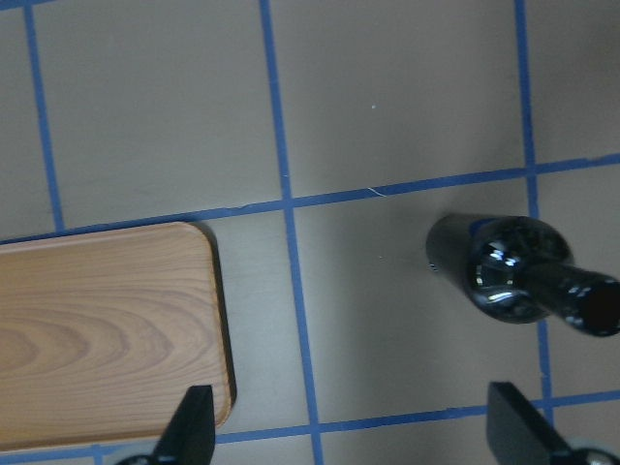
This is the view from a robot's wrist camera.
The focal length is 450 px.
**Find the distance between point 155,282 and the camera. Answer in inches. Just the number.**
19

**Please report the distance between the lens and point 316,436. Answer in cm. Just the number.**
48

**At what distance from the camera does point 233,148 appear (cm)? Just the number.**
46

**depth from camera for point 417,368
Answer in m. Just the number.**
0.47

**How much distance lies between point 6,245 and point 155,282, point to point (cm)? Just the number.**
17

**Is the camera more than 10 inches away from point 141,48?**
yes

